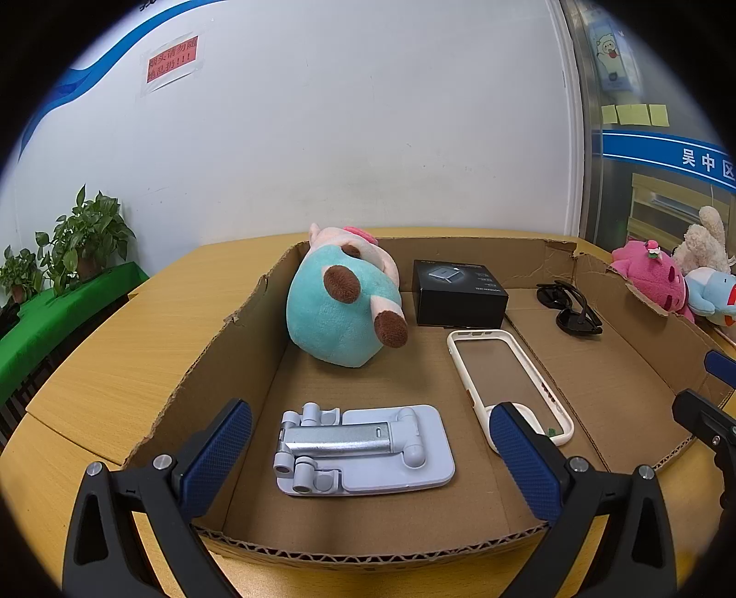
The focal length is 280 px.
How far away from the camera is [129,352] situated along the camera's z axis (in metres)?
0.286

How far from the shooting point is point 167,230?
78.2cm

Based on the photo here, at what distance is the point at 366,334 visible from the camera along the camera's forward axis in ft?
0.693

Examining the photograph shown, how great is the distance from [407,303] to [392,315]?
0.547 ft

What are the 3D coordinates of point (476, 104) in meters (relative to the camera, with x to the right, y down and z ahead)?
(0.323, -0.647, 0.631)

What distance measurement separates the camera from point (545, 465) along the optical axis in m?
0.063

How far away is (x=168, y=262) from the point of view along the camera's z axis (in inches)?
33.10

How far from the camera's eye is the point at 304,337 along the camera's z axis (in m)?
0.217

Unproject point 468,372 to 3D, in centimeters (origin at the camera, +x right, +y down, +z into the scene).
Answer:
(8.9, 4.9, 24.0)

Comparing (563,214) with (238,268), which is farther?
(563,214)

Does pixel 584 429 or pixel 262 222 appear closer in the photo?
pixel 584 429

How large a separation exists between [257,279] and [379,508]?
43.8 cm

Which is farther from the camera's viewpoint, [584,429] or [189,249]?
[189,249]

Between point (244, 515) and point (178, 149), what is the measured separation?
39.88 inches

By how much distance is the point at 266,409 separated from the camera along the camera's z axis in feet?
0.684

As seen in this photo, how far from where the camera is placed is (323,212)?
80.1 cm

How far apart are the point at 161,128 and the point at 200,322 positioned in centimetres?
83.6

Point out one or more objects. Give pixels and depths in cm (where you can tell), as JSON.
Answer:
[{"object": "cream phone case", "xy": [508, 382], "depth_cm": 22.4}, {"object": "black box", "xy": [458, 292], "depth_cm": 28.5}, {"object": "folded grey phone stand", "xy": [361, 449], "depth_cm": 15.3}, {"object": "shallow cardboard tray", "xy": [216, 350], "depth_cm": 15.4}, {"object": "wooden table", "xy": [115, 341]}, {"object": "pink plush", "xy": [653, 276]}]
